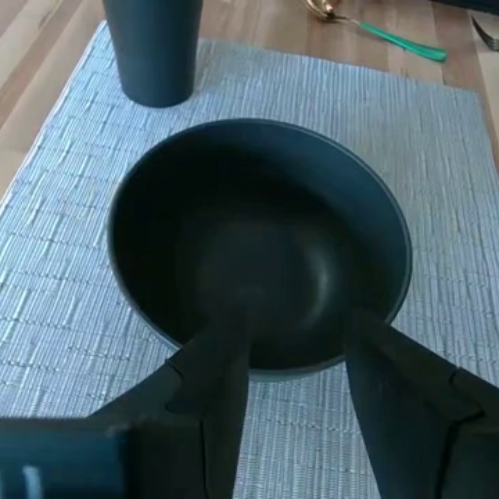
In this picture, how far from the camera is the black bowl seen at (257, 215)?
Approximately 29.6 cm.
Distance and direction, both horizontal and vertical, from the gripper's aim to the black cup seen at (153, 25)?
Left: 8.7 cm and up: 9.8 cm.
Should the end effector go left or right so it's aligned with the black bowl?
Left.
How far forward is the black cup seen at (153, 25), measured from the fingertips along where the gripper points?
Approximately 24.0 cm.
